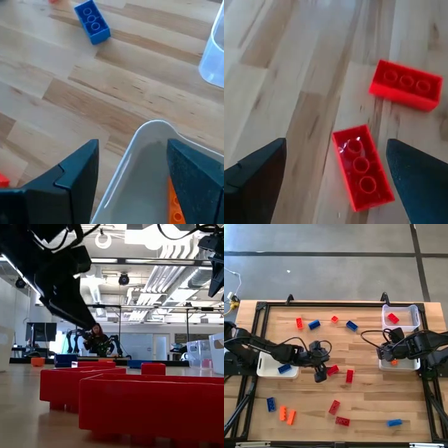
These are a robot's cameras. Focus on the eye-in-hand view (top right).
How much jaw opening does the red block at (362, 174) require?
Looks like 3.2 cm.

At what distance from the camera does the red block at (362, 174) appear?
Roughly 15.9 cm from the viewpoint.

